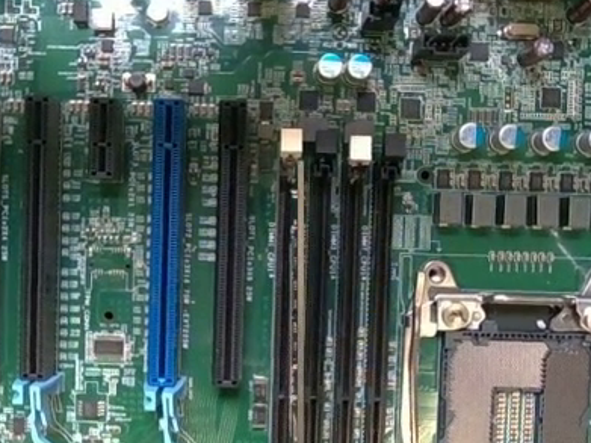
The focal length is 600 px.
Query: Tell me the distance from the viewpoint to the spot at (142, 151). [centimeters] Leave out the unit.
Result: 19
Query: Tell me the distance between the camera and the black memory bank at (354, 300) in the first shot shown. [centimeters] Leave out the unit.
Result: 20
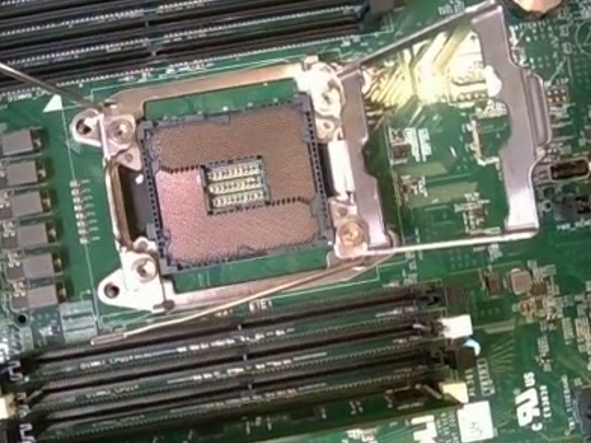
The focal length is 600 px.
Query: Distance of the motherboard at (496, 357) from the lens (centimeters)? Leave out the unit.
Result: 21
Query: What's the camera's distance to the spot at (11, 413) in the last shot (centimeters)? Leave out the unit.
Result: 18
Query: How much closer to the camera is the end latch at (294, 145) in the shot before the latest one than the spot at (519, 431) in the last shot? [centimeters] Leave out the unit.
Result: 3
